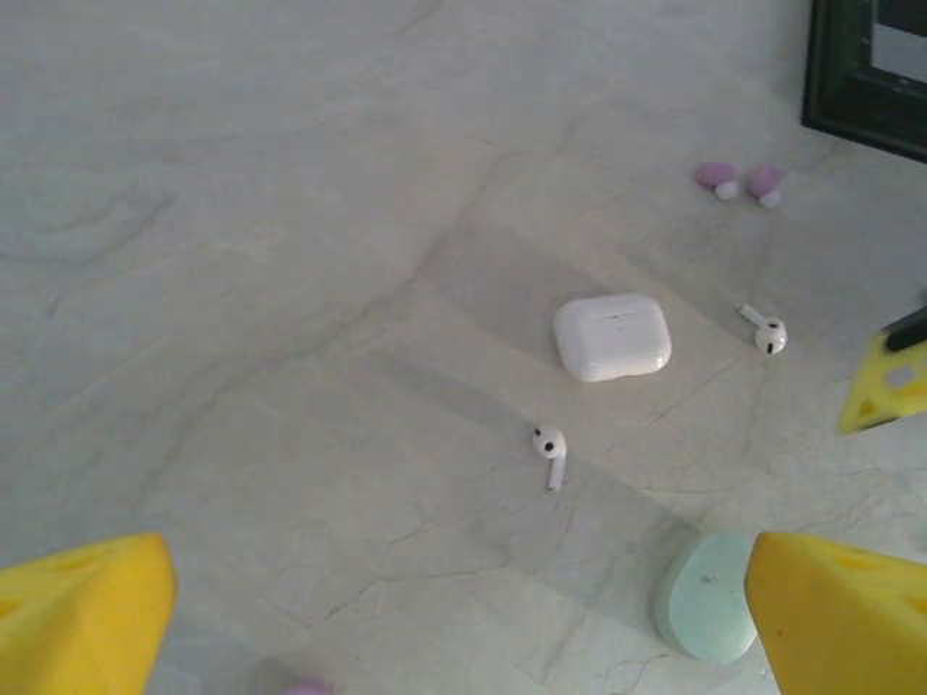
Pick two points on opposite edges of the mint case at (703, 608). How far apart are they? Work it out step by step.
True span ≈ 5.3 cm
Edges: (702, 535), (704, 662)
Span in the image = √((704 − 702)² + (662 − 535)²) = 127 px
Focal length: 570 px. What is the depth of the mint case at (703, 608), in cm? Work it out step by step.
Distance from the camera = focal length × true span ÷ span in the image = 570 × 5.3 ÷ 127 = 23.8 cm
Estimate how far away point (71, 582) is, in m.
0.071
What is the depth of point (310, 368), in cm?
29.1
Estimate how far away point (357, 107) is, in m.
0.354
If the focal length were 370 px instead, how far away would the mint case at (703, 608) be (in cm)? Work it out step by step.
Distance from the camera = focal length × true span ÷ span in the image = 370 × 5.3 ÷ 127 = 15.4 cm
